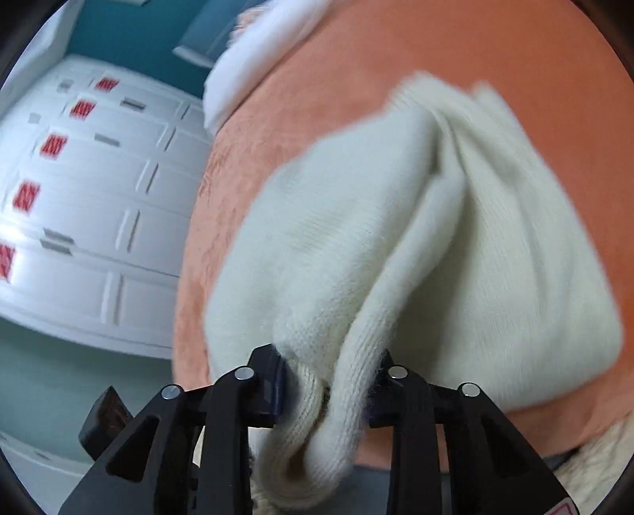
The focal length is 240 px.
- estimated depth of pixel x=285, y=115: 0.399 metres.
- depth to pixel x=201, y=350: 0.385 metres.
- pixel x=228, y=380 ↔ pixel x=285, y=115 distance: 0.463 metres.
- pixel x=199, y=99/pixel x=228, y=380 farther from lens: Pixel x=199, y=99.
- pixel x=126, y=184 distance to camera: 1.041 metres.
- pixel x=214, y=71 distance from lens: 0.760 metres.
